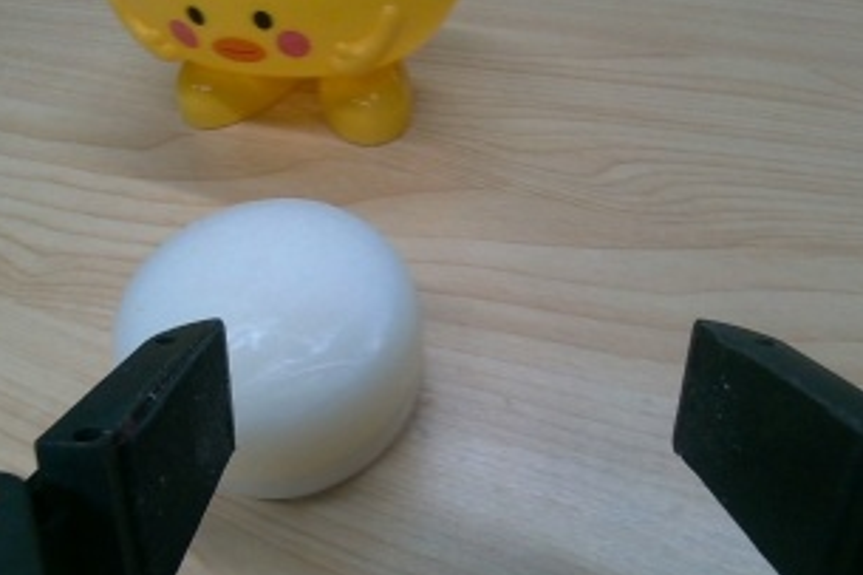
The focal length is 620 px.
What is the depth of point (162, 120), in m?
0.231
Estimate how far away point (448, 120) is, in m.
0.218
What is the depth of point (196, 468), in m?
0.080
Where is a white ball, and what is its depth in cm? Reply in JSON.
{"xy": [281, 267], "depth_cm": 12.8}
